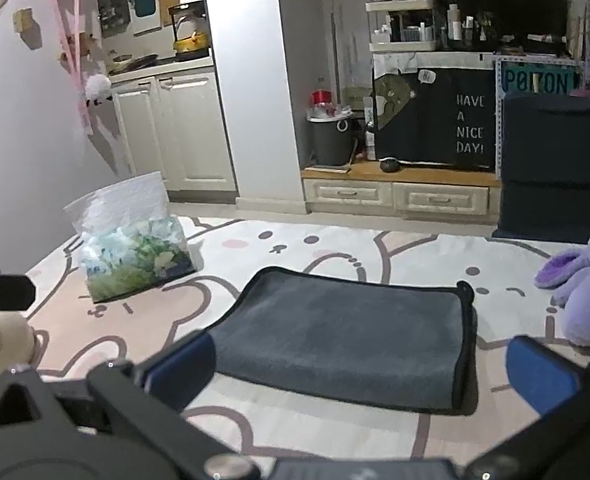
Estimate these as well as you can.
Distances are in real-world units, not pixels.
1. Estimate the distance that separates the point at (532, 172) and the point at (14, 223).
About 54.9 inches apart.
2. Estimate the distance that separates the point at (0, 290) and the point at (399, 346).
About 15.1 inches apart.
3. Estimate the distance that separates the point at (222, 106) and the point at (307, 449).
About 89.9 inches apart.
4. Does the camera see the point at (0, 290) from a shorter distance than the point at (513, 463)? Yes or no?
no
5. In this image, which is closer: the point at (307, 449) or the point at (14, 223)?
The point at (307, 449), by the look of it.
